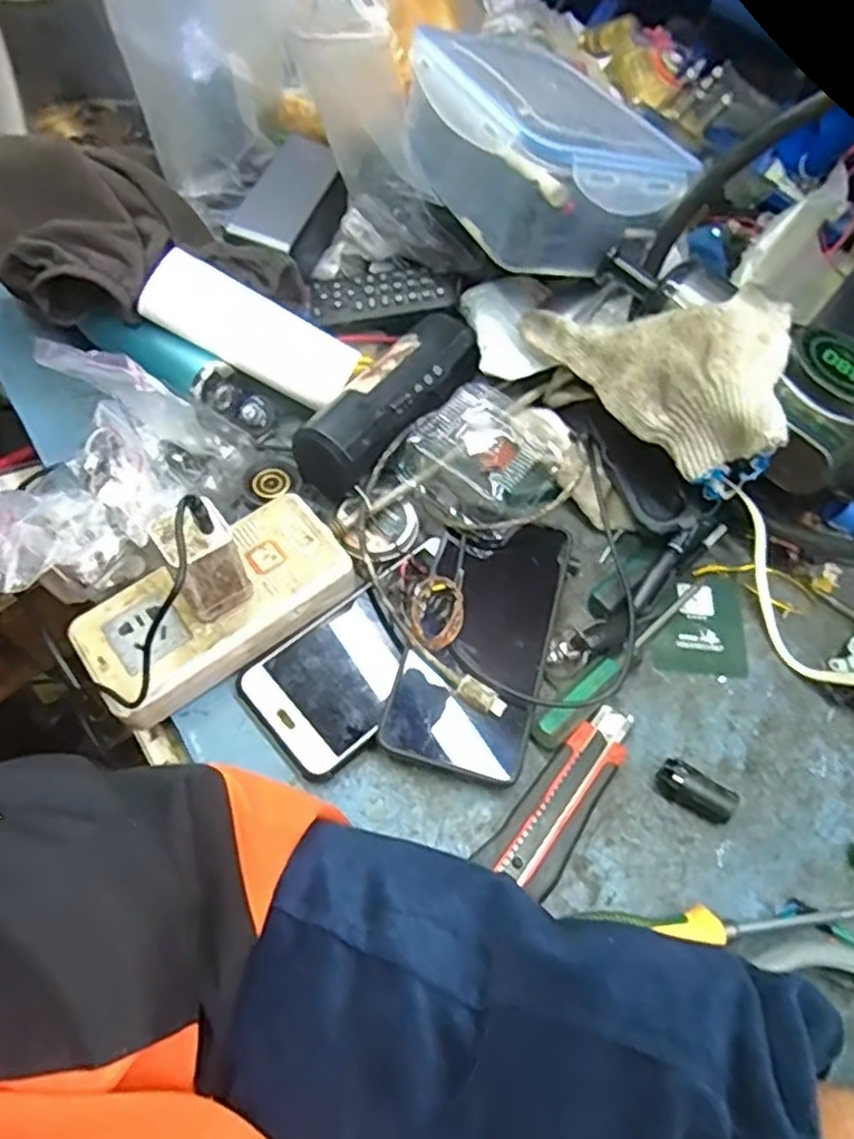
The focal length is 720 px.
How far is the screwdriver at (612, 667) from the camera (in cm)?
41.1
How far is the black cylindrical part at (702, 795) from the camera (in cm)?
37.6
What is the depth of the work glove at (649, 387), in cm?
41.5
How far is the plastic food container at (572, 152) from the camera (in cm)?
46.9
